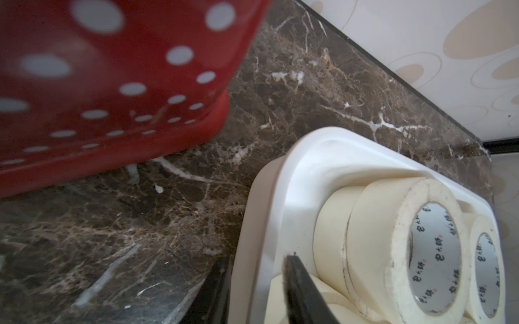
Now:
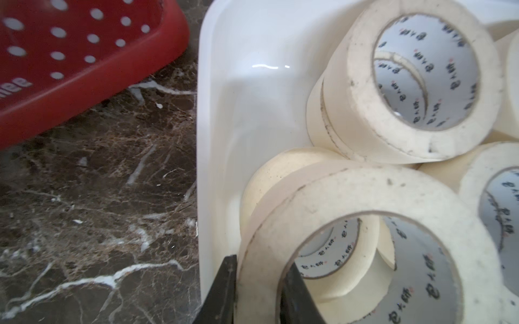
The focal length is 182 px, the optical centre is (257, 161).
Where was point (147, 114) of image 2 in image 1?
[138, 197]
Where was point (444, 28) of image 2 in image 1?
[446, 216]
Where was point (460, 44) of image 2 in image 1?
[452, 232]
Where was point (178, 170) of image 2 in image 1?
[162, 285]
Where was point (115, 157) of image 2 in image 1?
[65, 260]
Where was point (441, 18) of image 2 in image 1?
[447, 210]
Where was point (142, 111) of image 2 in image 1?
[132, 192]
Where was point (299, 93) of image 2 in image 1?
[313, 207]
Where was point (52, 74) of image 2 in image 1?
[6, 164]
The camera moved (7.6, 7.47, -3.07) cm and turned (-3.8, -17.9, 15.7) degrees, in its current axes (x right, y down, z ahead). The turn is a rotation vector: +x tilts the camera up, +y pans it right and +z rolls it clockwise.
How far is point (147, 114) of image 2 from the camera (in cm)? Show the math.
Match in image 1: (138, 197)
Lens distortion: small
Corrected for the turn = (138, 197) rotated by (3.8, 17.9, -15.7) degrees = (218, 200)
Parallax in y = 200 − 114 = 86 px
Pixels from centre = 200 − 161 = 39 px
Depth = (focal length × move down − pixels from centre × move ahead) / parallax = (182 × 7.47 − 39 × (-3.07)) / 86 = (1359.54 − (-119.73)) / 86 = 1479.27 / 86 = 17.2 cm
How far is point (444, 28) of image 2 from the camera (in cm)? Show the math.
Match in image 1: (446, 216)
Lens distortion: small, but non-square pixels can throw off triangulation
Depth ≈ 13.2 cm
